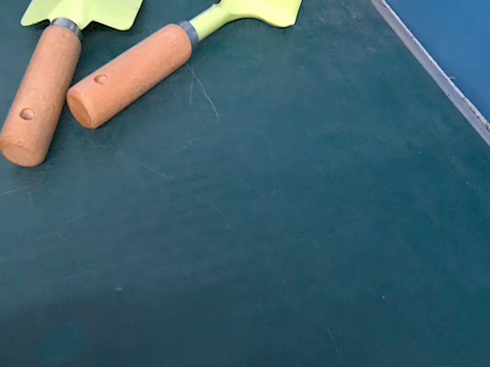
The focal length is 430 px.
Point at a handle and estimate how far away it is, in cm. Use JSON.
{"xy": [31, 121], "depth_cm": 23.1}
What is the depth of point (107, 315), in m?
0.194
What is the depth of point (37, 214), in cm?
22.2
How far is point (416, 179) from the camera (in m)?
0.248
